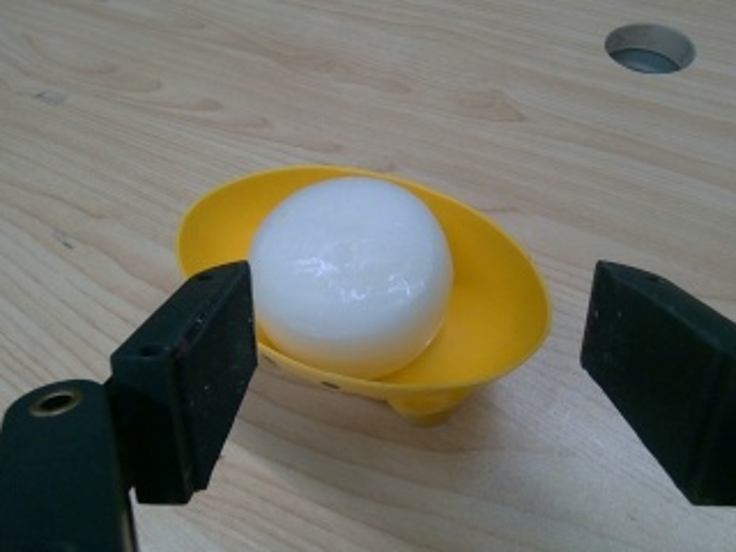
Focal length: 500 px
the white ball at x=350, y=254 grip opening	63 mm
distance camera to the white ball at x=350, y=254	152 mm
